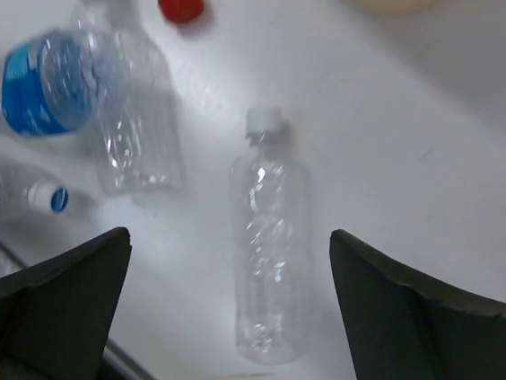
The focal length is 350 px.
- From the camera's view, which side of the red cap @ (181, 4) faces away from the bottle @ (268, 187), right or left, so a sideways reach there won't hit the bottle @ (268, 187)?
- left
- Suppose the red cap @ (181, 4) is to be moved into the bottle @ (268, 187)'s column of the photo. Is the needed shift toward the left?
- no
